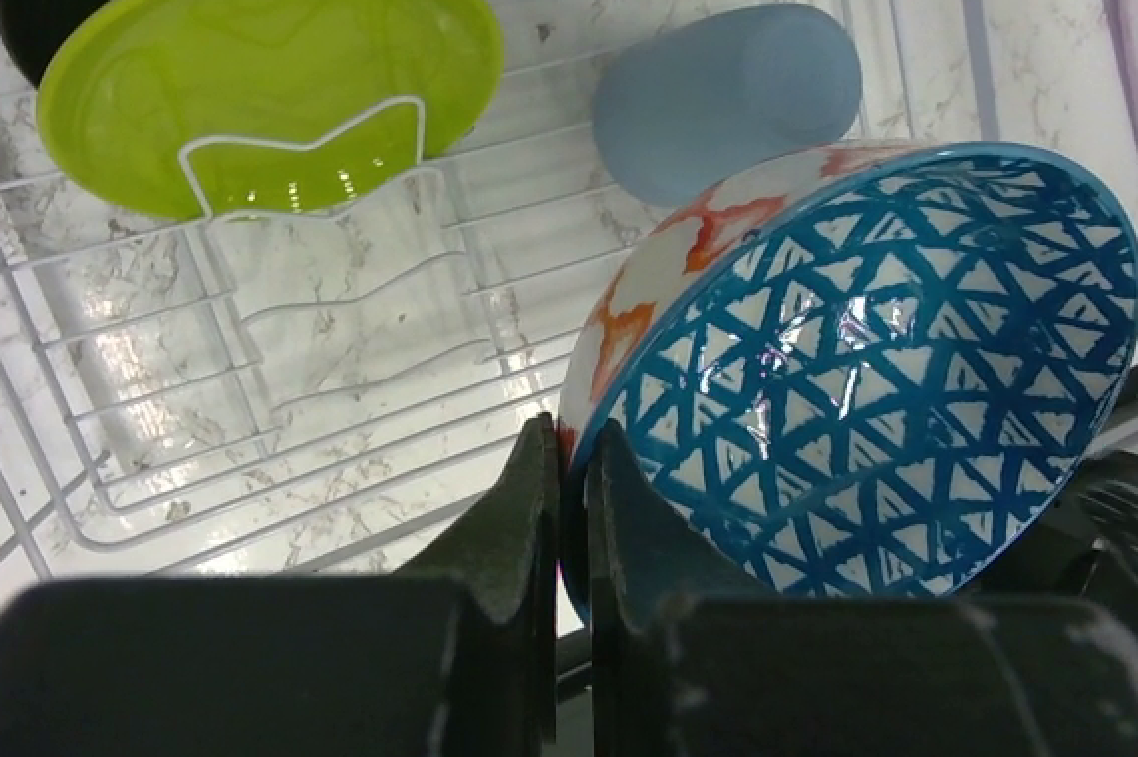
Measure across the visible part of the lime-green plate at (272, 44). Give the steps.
Real span ≈ 14.2 cm
Edge pixels: (40, 94), (501, 63)
Span in pixels = √((501 - 40)² + (94 - 63)²) = 462 px
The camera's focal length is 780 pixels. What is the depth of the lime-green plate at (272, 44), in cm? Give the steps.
Depth = focal length · real span / span in pixels = 780 · 14.2 / 462 = 24.0 cm
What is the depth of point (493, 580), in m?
0.074
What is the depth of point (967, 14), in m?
0.451
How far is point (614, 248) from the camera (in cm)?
39.5
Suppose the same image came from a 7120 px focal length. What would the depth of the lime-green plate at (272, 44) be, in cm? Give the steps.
Depth = focal length · real span / span in pixels = 7120 · 14.2 / 462 = 218.8 cm
